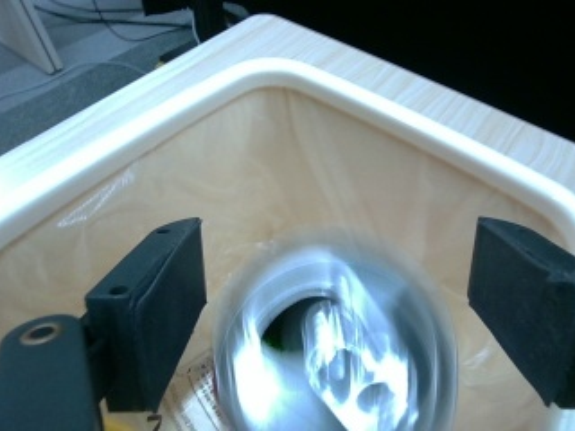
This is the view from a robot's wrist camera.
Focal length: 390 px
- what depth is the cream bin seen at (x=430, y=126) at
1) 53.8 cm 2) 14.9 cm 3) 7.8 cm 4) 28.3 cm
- 2)
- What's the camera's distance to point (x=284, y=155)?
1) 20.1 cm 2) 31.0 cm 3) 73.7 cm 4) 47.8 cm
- 1)
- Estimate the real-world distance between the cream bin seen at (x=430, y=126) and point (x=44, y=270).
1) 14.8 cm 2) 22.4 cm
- 1)
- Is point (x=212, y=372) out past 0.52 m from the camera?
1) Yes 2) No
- 2)
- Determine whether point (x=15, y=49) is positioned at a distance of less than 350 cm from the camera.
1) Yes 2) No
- 1)
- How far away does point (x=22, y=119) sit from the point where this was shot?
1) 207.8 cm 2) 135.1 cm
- 2)
